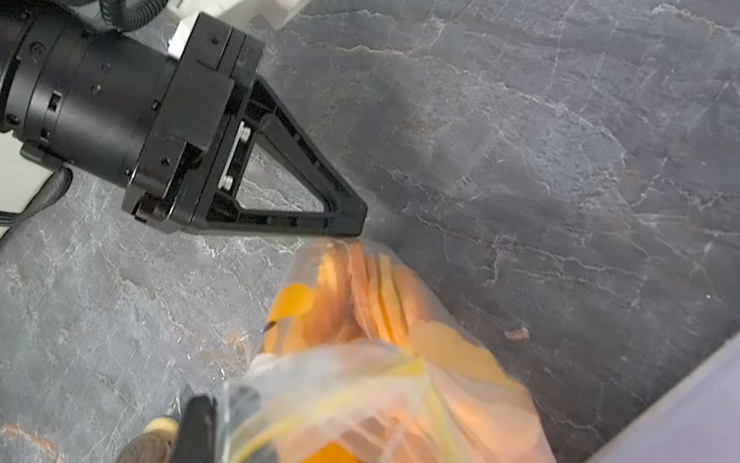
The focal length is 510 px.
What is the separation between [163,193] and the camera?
16.2 cm

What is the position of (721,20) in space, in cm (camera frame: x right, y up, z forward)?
(13.8, 8.4, 25.3)

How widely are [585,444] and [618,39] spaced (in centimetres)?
15.9

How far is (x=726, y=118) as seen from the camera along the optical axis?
24.7 cm

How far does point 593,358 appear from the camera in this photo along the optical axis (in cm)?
24.5

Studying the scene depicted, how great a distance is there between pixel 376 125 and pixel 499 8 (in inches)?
3.23

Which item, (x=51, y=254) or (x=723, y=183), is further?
(x=51, y=254)

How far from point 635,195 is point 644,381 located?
0.067 meters

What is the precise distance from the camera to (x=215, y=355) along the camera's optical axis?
11.62 inches

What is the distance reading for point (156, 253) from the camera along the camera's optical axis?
1.059ft

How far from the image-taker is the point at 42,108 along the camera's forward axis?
5.76 inches

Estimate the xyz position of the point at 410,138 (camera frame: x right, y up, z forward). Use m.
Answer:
(0.019, 0.046, 0.284)

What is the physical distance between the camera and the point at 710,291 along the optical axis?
24.0 cm

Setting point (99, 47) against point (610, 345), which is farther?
point (610, 345)

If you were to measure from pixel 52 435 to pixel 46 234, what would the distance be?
5.39 inches

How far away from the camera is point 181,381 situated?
29.8 centimetres

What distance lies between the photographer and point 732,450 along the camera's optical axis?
224mm

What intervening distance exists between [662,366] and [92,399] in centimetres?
29.7

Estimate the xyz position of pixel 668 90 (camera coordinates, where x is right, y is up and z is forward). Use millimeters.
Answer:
(118, 58, 254)

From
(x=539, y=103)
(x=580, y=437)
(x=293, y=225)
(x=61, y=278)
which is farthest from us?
(x=61, y=278)

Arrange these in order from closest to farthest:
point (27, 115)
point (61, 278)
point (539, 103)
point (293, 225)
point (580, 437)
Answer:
point (27, 115), point (293, 225), point (580, 437), point (539, 103), point (61, 278)

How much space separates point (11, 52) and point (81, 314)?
24.0 centimetres

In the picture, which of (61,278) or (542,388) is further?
(61,278)
